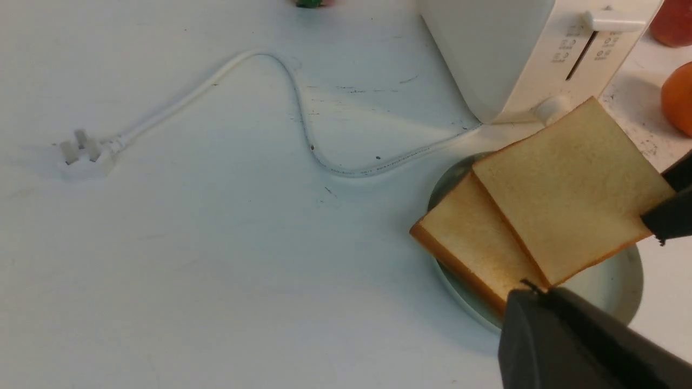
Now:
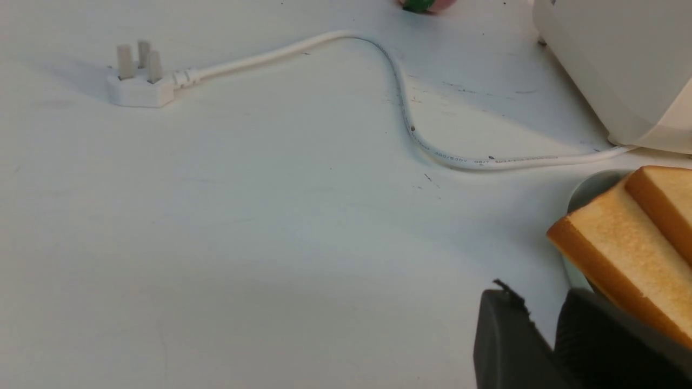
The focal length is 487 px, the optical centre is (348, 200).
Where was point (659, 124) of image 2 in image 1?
[504, 110]
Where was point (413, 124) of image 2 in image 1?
[313, 142]
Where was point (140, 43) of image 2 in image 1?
[77, 132]
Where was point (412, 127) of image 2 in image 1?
[311, 146]
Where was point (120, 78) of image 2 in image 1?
[67, 162]
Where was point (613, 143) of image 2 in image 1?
[478, 120]
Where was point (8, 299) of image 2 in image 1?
[43, 365]
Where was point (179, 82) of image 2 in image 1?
[115, 150]
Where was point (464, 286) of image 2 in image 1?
[356, 280]
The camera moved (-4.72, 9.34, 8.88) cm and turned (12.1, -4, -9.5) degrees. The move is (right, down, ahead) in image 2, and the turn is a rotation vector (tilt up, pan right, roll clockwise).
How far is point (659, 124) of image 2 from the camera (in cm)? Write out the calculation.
In image 1: (504, 110)
Lens distortion: small
Without the rotation = (504, 110) rotated by (-12.1, 4, 9.5) degrees = (545, 243)
Shift in y = 243 - 124 = 119 px
Pixels from centre = 243 - 200 = 43 px
Depth = (focal length * move down - pixels from centre * move ahead) / shift = (487 * 9.34 - 43 * 8.88) / 119 = (4548.58 - 381.84) / 119 = 4166.74 / 119 = 35.0 cm
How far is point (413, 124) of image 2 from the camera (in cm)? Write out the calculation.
In image 1: (313, 142)
Lens distortion: small
Without the rotation = (313, 142) rotated by (-12.1, 4, 9.5) degrees = (349, 243)
Shift in y = 243 - 124 = 119 px
Pixels from centre = 243 - 200 = 43 px
Depth = (focal length * move down - pixels from centre * move ahead) / shift = (487 * 9.34 - 43 * 8.88) / 119 = (4548.58 - 381.84) / 119 = 4166.74 / 119 = 35.0 cm
